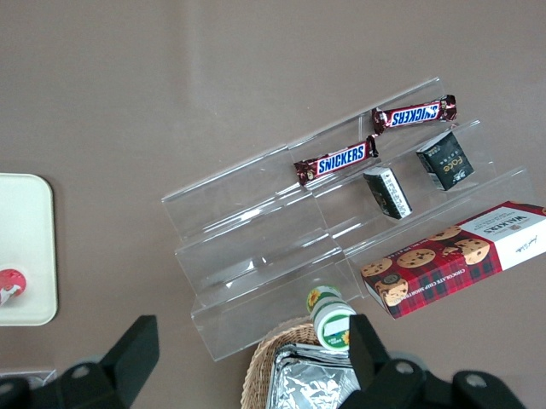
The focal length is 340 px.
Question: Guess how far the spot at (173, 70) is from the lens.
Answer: The camera is 54.8 centimeters from the spot at (173, 70).

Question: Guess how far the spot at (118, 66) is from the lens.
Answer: The camera is 54.2 centimeters from the spot at (118, 66).

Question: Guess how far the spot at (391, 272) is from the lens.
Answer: The camera is 43.5 centimeters from the spot at (391, 272).

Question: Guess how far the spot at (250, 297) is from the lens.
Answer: The camera is 57.0 centimeters from the spot at (250, 297).

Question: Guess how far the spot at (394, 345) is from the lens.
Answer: The camera is 62.8 centimeters from the spot at (394, 345).

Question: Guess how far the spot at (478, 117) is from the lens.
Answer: The camera is 59.0 centimeters from the spot at (478, 117).

